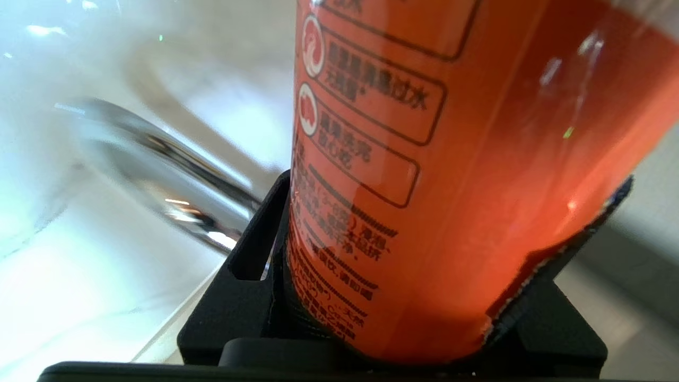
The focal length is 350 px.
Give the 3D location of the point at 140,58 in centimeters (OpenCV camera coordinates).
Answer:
(-18.4, -12.6, 31.5)

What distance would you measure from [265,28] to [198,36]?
0.223 ft

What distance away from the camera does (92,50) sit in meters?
0.294

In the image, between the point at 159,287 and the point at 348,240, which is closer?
the point at 348,240

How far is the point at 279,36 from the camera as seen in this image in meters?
0.370

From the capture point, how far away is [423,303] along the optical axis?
0.198 feet

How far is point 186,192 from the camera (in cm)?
16.1

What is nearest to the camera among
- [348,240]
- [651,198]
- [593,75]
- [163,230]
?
[593,75]

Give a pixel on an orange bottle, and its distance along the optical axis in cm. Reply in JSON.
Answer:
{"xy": [451, 159], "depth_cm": 4.7}

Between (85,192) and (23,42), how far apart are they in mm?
145

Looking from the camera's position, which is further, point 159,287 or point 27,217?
point 159,287

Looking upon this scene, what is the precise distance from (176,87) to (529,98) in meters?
0.369

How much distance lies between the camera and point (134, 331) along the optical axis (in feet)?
1.586

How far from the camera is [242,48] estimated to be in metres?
0.358

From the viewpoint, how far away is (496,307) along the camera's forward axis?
62 millimetres

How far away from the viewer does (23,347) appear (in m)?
0.411

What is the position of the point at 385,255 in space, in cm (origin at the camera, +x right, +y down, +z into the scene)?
(0.8, 1.0, 5.8)
